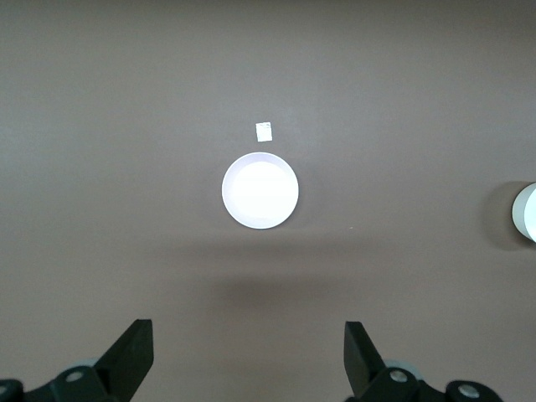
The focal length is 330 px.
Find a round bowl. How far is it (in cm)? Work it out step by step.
Pixel: (260, 190)
Edges: (260, 152), (260, 229)
Size in pixels = 229 - 152 = 77 px
Physical size: about 12.6 cm
Depth = focal length * physical size / size in pixels = 330 * 12.6 / 77 = 54.0 cm
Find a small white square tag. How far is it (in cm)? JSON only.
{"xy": [265, 131], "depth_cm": 53.3}
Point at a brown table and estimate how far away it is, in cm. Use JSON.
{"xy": [100, 100], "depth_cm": 53.3}
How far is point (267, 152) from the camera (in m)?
0.54
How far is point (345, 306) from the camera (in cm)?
56.4
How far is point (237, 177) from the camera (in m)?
0.54
